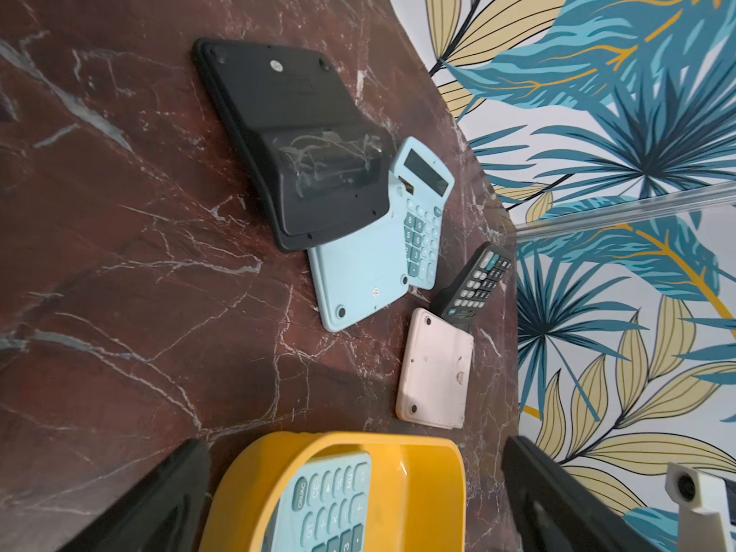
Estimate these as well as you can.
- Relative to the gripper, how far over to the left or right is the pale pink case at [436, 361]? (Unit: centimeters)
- Right 9.9 centimeters
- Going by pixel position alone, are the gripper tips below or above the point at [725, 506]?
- Above
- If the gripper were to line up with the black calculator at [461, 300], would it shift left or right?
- Right
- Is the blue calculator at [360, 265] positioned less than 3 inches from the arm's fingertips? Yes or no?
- No
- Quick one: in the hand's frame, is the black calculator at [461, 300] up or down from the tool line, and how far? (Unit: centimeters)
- Down 12.9 centimeters
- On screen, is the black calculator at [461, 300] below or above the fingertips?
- Above
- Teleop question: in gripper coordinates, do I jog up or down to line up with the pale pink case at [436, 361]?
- Down
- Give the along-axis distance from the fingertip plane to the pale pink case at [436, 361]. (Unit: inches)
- 8.9 inches
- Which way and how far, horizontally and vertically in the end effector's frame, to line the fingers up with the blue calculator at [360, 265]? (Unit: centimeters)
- Right 0.5 centimeters, then down 3.0 centimeters
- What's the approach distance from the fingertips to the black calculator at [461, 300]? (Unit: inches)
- 11.7 inches
